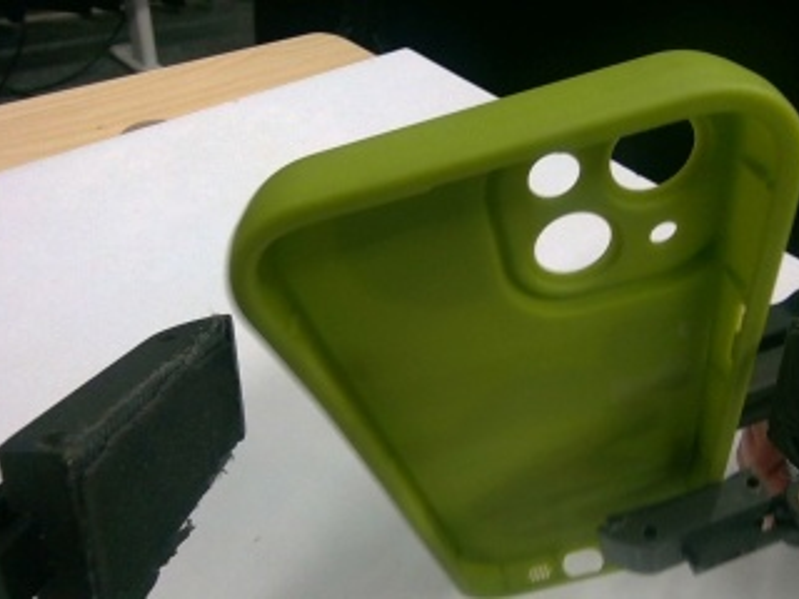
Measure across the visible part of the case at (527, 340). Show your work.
Actual size ≈ 8.3 cm
Endpoints: (320, 403), (779, 265)
Size in the image = √((779 - 320)² + (403 - 265)²) = 479 px
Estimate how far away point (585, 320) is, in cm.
10.6
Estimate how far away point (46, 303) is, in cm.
23.9
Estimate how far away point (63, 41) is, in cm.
162.7
